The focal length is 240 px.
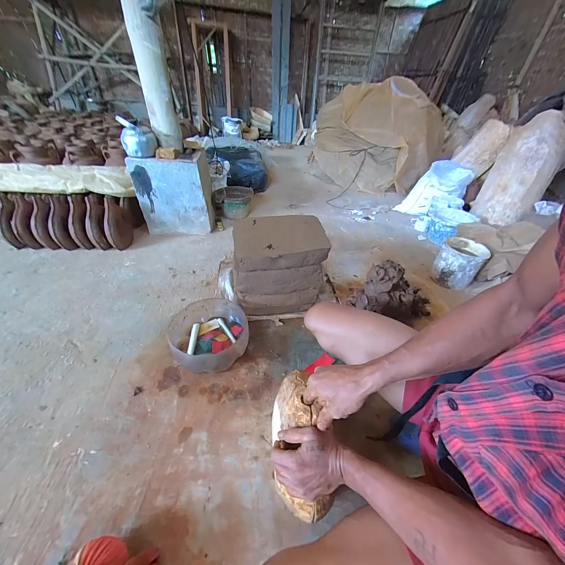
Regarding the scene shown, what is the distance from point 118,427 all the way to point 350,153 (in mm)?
2221

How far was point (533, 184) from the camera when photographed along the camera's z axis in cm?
126.2

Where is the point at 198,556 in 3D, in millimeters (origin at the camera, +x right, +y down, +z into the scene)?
(-161, 527, 461)

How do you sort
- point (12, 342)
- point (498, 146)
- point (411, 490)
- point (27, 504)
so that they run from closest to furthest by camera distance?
1. point (411, 490)
2. point (27, 504)
3. point (12, 342)
4. point (498, 146)

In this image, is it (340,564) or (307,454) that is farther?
(307,454)

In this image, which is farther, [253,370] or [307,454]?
[253,370]

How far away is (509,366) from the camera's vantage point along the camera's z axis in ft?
0.68

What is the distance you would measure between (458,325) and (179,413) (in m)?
0.68

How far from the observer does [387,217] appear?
1.64 meters

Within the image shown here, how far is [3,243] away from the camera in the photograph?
1.21 meters

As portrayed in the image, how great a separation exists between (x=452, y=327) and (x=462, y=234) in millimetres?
1044

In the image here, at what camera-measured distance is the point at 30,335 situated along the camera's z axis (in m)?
0.82

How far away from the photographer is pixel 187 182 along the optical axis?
1252mm

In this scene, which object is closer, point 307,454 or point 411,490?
point 411,490

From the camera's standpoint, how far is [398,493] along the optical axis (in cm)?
30.8

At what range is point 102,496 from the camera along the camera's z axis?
20.24 inches

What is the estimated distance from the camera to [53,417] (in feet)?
2.06

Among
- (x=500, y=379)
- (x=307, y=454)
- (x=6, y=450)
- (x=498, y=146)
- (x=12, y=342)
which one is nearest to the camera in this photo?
(x=500, y=379)

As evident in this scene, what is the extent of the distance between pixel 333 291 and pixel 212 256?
0.65 m

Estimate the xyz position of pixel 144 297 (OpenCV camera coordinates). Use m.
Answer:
(-0.572, 0.062, 0.994)

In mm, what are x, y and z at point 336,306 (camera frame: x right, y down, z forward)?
(144, 64, 637)

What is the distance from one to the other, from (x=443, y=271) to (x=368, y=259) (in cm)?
33.4

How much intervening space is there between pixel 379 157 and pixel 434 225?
2.983 feet
